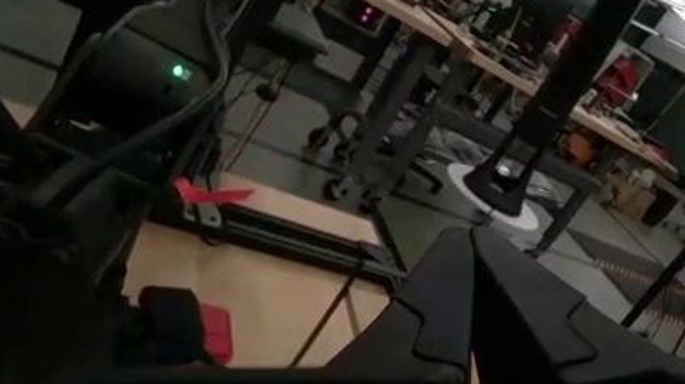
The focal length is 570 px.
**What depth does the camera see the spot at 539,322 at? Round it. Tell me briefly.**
The depth is 7 centimetres.

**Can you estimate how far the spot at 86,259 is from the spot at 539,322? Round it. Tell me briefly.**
Best guess: 26 centimetres.

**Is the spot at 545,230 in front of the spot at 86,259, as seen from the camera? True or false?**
false

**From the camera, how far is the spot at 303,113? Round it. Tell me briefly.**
368 centimetres.

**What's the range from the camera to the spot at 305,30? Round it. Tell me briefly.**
Roughly 122 centimetres.

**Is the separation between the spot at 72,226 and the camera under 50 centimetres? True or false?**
true

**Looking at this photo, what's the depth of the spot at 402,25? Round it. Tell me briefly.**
Somewhere near 301 centimetres.

